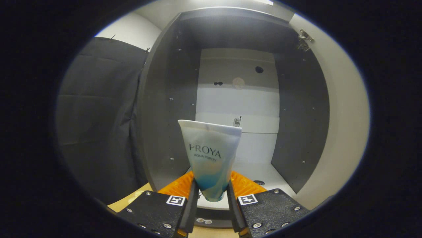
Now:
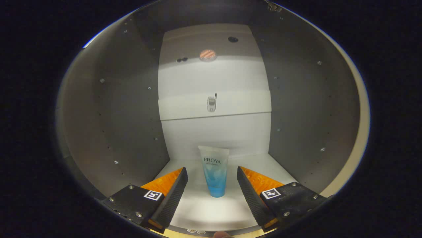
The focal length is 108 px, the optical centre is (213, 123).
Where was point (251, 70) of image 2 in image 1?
[268, 100]
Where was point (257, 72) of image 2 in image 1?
[273, 102]
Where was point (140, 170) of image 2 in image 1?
[178, 165]
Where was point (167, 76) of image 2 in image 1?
[204, 95]
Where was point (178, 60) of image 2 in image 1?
[215, 84]
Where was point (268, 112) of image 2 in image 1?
[275, 133]
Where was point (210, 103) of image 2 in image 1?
[236, 122]
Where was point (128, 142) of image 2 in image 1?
[175, 144]
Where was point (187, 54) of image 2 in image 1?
[222, 79]
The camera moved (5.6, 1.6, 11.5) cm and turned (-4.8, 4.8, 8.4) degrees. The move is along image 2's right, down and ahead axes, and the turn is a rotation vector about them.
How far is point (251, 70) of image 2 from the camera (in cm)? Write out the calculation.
In image 1: (268, 100)
Lens distortion: too large to triangulate
Depth by eye ≈ 27.9 cm
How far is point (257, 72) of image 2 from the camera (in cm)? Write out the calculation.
In image 1: (273, 102)
Lens distortion: too large to triangulate
Depth by eye ≈ 27.8 cm
